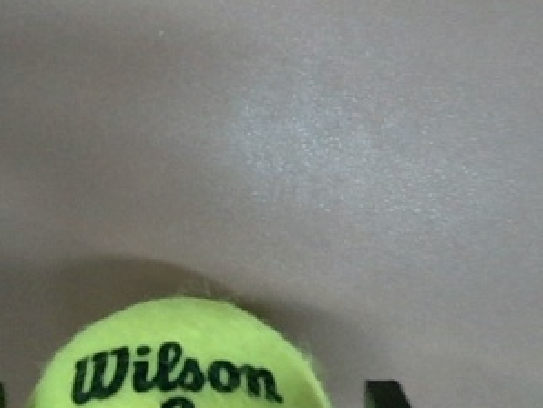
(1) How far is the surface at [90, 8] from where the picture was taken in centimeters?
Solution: ~16.9 centimeters
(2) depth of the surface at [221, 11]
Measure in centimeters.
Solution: ~17.5 centimeters
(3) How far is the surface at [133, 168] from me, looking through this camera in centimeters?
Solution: ~17.7 centimeters
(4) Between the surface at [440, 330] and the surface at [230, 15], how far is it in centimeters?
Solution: ~10.2 centimeters
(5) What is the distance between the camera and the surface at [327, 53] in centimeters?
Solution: ~18.1 centimeters
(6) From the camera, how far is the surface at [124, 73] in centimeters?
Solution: ~17.3 centimeters
